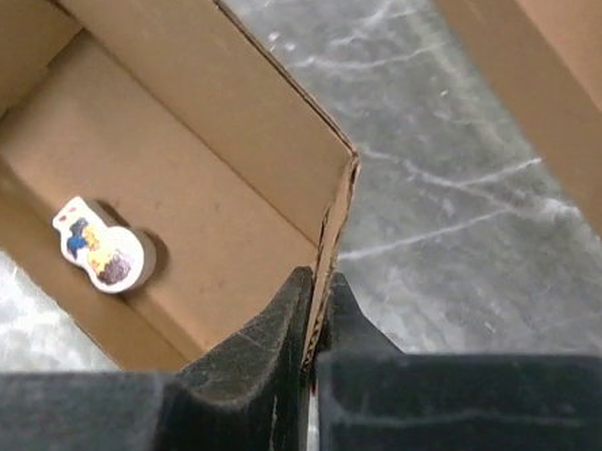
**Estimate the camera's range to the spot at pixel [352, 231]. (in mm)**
roughly 280 mm

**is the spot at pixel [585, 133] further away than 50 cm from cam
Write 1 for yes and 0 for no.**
0

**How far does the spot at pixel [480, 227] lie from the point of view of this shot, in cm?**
roughly 27.8 cm

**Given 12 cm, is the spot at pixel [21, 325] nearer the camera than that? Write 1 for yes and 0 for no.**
0

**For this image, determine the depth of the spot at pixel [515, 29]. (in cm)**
roughly 23.7 cm

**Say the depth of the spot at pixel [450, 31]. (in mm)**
roughly 287 mm

